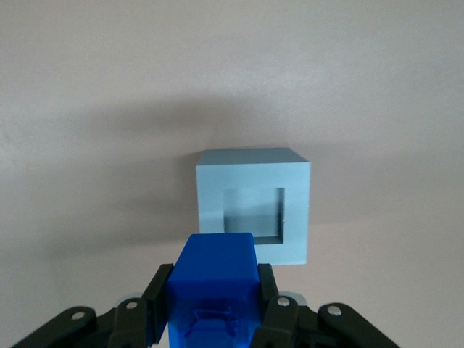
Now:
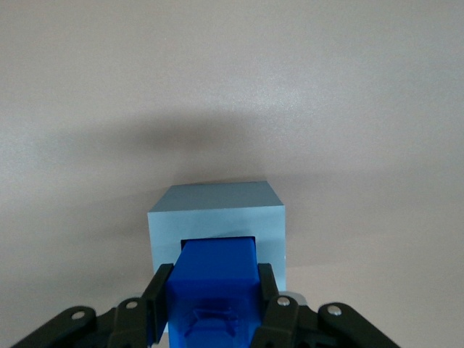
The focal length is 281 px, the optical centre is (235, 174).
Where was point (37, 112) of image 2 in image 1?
[88, 80]
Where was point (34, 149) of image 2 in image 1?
[84, 113]
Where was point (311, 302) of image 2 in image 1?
[322, 258]
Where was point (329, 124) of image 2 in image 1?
[347, 99]
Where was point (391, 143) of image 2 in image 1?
[401, 119]
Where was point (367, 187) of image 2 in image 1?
[378, 157]
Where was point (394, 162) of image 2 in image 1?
[402, 135]
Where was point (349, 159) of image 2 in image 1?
[363, 132]
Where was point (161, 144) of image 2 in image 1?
[197, 112]
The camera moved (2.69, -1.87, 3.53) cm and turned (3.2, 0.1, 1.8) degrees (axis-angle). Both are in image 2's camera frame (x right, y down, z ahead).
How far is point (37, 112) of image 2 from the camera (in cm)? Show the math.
Same point in image 1: (88, 80)
Lens distortion: small
With the camera's turn undone = (88, 80) rotated by (-3.2, -0.1, -1.8) degrees = (87, 102)
Disparity in x = 87 - 37 = 50 px
Pixels from centre = 87 - 235 = -148 px
Depth = (focal length * move right - pixels from centre * move ahead) / disparity = (281 * 2.69 - (-148) * 3.53) / 50 = (755.89 - (-522.44)) / 50 = 1278.33 / 50 = 25.6 cm
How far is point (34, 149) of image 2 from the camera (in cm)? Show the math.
Same point in image 1: (84, 113)
Lens distortion: small
With the camera's turn undone = (84, 113) rotated by (-3.2, -0.1, -1.8) degrees = (83, 134)
Disparity in x = 83 - 34 = 49 px
Pixels from centre = 83 - 235 = -152 px
Depth = (focal length * move right - pixels from centre * move ahead) / disparity = (281 * 2.69 - (-152) * 3.53) / 49 = (755.89 - (-536.56)) / 49 = 1292.45 / 49 = 26.4 cm
